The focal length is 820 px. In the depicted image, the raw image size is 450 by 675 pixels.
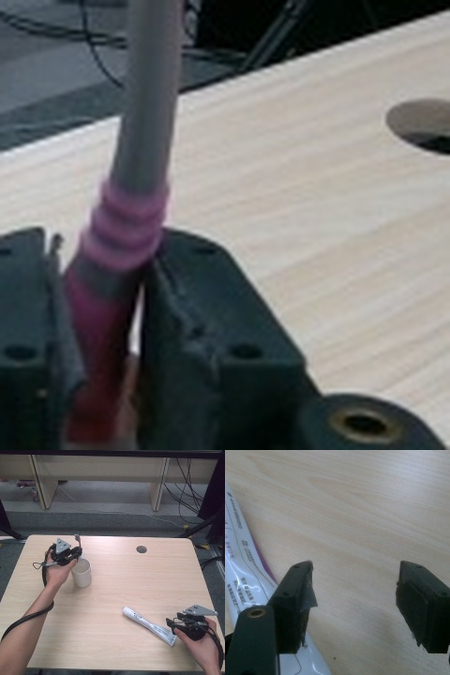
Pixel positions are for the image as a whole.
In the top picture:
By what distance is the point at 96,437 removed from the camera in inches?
3.88

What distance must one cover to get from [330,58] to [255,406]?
37.6 cm

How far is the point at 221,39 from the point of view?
1496 mm

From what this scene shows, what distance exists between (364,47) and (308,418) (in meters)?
0.40

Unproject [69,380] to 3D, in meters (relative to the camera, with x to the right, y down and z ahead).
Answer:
(-0.016, 0.016, 0.081)

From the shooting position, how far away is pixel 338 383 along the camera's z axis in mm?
255

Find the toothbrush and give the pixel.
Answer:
[153, 69]

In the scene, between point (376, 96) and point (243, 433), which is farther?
point (376, 96)

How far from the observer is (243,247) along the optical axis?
302mm

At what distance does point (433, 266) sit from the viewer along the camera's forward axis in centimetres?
30.6

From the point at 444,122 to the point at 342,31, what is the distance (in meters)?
1.09

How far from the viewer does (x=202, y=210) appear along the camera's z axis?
1.049 ft

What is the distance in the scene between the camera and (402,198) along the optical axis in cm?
33.9

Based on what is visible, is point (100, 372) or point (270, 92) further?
point (270, 92)

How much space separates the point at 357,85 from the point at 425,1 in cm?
103.0

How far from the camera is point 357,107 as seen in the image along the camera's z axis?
0.40m

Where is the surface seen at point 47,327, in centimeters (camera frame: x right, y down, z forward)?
(-1.8, 1.0, 8.1)

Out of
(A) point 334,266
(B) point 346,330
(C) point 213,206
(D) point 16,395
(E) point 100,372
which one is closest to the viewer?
(D) point 16,395
